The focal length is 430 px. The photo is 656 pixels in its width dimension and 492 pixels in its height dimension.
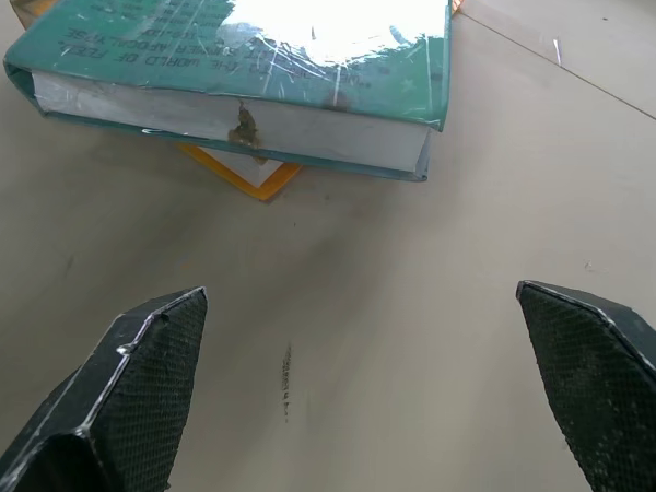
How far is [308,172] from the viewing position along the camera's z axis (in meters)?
0.187

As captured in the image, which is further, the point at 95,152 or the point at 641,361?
the point at 95,152

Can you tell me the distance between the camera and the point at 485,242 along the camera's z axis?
0.598 feet

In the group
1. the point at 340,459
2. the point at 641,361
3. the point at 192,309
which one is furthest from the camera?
the point at 340,459

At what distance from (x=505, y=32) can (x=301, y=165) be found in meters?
0.198

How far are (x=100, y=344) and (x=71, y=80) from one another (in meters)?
0.141

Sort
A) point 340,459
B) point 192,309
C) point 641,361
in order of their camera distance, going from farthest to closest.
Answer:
point 340,459 > point 192,309 > point 641,361

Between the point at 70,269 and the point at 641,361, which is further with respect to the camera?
the point at 70,269

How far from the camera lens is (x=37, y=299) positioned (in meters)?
0.143

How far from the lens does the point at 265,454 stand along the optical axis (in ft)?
0.411

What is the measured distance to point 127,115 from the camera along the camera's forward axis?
6.82 inches

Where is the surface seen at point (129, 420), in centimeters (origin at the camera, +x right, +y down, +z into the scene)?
(-3.0, 2.6, 6.3)

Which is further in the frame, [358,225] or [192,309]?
[358,225]

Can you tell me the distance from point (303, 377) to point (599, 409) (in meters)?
0.090

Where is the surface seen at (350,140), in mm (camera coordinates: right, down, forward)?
(9, -43, 173)

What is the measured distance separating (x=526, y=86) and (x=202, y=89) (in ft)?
0.634

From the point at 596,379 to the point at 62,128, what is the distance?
8.04 inches

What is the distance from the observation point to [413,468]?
0.130 meters

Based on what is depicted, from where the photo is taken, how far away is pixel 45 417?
57 mm

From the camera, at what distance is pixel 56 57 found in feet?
0.543

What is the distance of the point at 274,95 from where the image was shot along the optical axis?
0.530 feet

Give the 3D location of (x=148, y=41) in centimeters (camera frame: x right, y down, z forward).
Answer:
(-7.3, -8.4, 17.3)

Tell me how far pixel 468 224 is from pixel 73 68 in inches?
6.75
